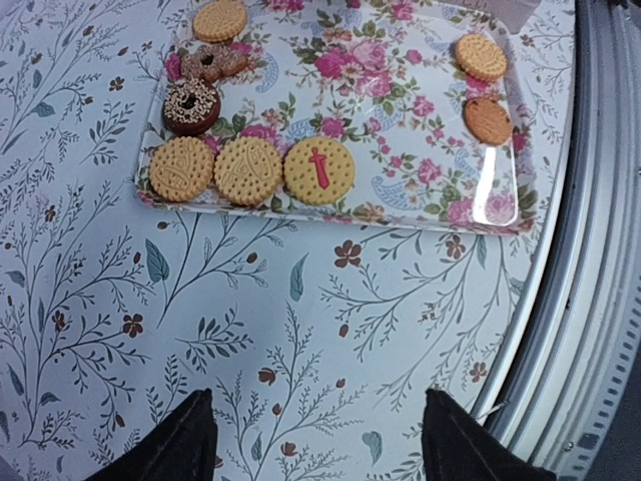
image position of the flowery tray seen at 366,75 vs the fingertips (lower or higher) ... higher
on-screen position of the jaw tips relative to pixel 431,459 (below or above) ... above
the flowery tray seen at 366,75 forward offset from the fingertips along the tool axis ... 213 mm
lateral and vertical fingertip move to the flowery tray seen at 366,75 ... right: 36 mm / up: 95 mm
